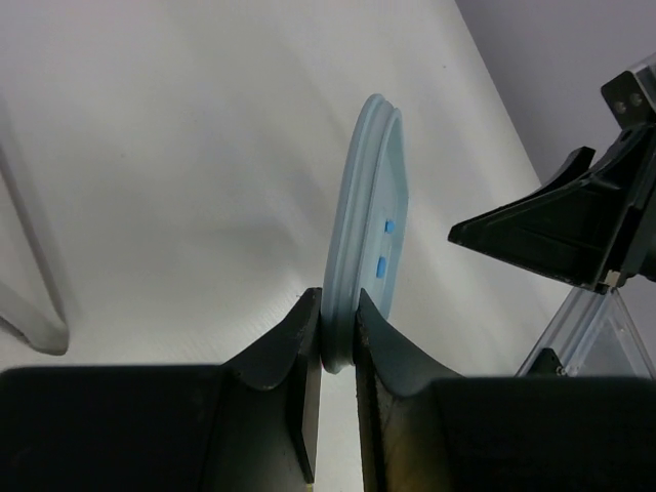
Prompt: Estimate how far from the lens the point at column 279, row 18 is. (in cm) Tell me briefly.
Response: Depth: 37.6 cm.

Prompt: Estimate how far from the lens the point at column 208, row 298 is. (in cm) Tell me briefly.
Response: Depth: 31.8 cm.

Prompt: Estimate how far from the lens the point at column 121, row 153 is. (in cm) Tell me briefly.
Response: Depth: 29.5 cm.

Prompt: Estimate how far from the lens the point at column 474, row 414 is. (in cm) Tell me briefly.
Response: Depth: 3.2 cm.

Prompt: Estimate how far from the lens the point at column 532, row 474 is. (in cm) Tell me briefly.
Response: Depth: 2.9 cm.

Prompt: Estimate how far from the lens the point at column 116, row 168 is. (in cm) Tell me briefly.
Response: Depth: 29.2 cm.

